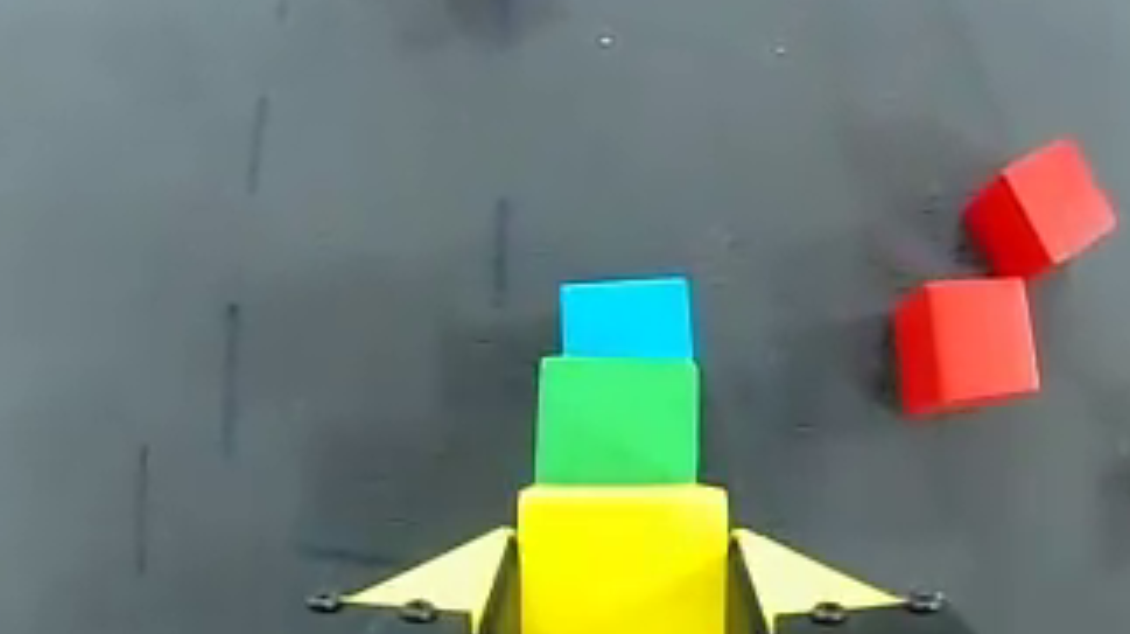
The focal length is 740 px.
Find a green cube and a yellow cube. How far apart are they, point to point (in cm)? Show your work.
Green cube: at (613, 418), depth: about 13.6 cm
Yellow cube: at (624, 562), depth: about 9.9 cm
Gap in the image plane: about 1.3 cm
Depth gap = 13.6 - 9.9 = 3.7 cm
Distance = sqrt(gap in the image plane^2 + depth gap^2) = sqrt(1.3^2 + 3.7^2) = 3.9 cm
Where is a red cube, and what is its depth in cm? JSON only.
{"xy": [956, 331], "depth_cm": 17.1}
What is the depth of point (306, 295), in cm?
20.4
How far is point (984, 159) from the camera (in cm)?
21.8
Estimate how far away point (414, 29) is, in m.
0.232
